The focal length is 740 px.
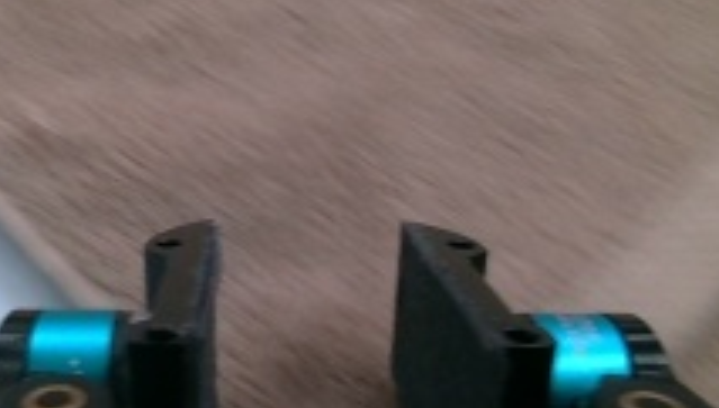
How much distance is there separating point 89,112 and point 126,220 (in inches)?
1.44

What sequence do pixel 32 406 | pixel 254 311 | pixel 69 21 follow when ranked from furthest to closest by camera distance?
pixel 69 21 > pixel 254 311 > pixel 32 406

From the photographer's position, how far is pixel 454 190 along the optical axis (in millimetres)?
157

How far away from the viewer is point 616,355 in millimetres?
85

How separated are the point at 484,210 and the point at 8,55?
11.2 centimetres

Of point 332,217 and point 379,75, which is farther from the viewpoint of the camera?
point 379,75

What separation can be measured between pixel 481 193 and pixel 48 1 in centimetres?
11.3

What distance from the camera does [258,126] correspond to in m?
0.16

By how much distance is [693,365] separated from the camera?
12.6 centimetres

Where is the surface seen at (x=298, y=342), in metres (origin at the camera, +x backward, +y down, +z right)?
(-0.117, 0.022, -0.010)

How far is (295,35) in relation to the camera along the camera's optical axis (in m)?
0.18

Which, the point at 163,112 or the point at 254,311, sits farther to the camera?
the point at 163,112

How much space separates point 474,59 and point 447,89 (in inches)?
0.60

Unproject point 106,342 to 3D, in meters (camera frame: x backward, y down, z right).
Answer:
(-0.078, 0.015, -0.028)

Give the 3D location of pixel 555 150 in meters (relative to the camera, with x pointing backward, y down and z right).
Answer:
(-0.175, -0.012, 0.043)

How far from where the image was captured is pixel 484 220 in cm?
15.0

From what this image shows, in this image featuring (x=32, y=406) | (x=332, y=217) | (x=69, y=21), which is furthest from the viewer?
(x=69, y=21)

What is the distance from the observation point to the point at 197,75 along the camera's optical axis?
0.551ft

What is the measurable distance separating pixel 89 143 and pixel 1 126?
0.069 ft

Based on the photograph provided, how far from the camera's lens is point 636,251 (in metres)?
0.15

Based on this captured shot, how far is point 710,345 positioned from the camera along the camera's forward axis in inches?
5.37
